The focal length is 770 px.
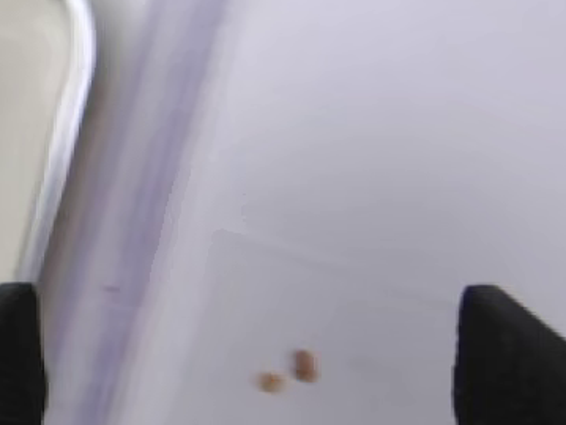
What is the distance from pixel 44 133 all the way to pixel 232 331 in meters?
0.075

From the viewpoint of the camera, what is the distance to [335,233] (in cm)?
20.5

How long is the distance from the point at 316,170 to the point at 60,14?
0.082 m

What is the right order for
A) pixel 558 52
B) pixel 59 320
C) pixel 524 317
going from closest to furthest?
pixel 524 317, pixel 558 52, pixel 59 320

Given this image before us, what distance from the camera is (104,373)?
219 mm

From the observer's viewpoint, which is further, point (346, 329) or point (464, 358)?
point (346, 329)

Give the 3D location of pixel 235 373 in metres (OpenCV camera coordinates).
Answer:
(-0.013, 0.043, 0.214)

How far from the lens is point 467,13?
193mm

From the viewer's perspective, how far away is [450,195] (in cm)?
20.0

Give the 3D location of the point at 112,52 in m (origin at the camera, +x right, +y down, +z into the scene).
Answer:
(-0.046, -0.043, 0.205)

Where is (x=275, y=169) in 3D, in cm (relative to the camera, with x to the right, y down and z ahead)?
(-0.2, -1.2, 20.5)

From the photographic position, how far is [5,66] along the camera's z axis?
0.209 metres

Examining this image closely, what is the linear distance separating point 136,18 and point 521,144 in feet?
0.347

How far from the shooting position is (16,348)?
0.353ft

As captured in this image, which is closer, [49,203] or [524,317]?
[524,317]

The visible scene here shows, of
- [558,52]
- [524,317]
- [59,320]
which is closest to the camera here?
[524,317]

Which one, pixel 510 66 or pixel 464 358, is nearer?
pixel 464 358

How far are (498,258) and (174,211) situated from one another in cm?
8.6

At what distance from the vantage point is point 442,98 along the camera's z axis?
0.644 ft

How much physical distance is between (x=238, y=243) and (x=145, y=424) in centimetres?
5.7

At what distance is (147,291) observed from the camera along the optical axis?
0.701 feet

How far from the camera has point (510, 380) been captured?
0.101 m
